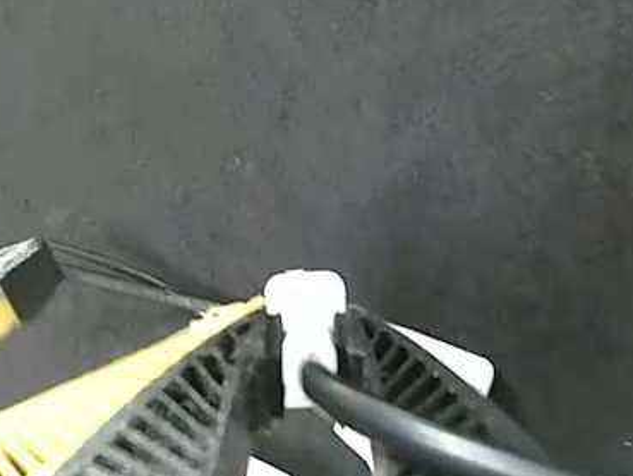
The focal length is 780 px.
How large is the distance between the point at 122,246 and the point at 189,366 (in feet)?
0.642

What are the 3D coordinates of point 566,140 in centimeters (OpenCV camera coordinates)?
(7.7, -3.0, 23.8)

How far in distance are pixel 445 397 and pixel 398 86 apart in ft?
0.569

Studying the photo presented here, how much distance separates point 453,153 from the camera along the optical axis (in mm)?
253

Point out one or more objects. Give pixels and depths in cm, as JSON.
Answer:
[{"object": "white two-prong plug", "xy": [302, 306], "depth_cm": 13.3}]

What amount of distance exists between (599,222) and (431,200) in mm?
53

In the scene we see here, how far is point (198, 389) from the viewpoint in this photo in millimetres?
115

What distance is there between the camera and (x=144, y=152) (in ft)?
1.006

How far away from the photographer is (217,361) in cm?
11.9

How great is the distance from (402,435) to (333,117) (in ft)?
0.615

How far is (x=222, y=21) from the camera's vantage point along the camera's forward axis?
0.990 ft

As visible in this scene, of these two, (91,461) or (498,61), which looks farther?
(498,61)

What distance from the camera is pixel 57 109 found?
330 millimetres

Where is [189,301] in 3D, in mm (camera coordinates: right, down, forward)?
(-46, 23, 286)

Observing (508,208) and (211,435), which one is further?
(508,208)

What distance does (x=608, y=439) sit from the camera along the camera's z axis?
0.220 meters

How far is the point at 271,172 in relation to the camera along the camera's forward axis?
0.281 meters

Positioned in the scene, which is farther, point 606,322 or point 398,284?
point 398,284
